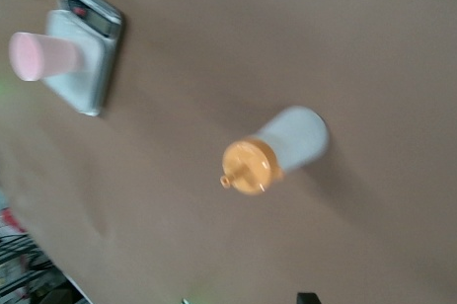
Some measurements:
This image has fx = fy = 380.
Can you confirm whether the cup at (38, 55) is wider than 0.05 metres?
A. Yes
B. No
A
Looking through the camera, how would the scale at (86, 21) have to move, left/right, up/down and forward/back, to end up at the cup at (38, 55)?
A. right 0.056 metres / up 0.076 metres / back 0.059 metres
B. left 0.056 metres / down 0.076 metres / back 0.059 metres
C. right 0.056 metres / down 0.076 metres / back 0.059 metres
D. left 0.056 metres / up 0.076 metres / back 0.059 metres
B
